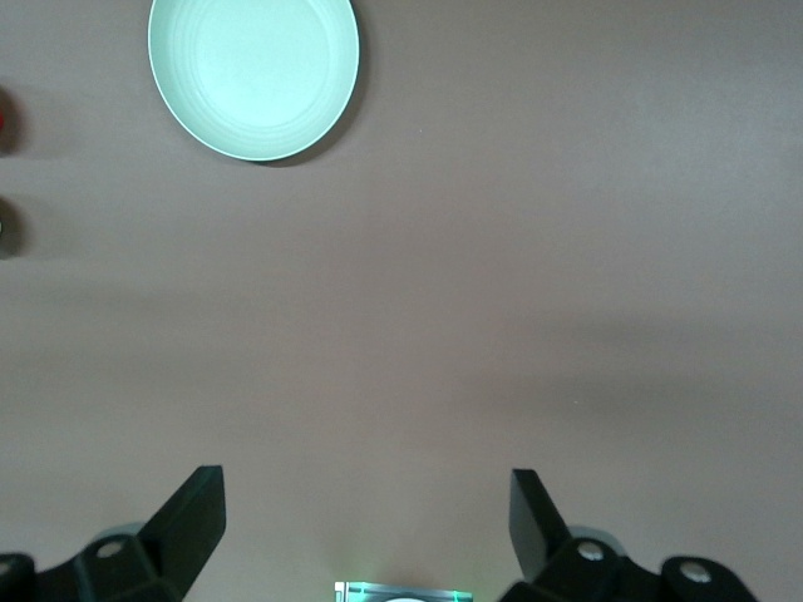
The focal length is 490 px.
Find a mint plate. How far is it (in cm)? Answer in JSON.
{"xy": [254, 75], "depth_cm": 53.7}
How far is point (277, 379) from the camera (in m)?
0.611
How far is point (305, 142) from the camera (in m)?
0.536
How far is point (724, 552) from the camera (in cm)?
62.4
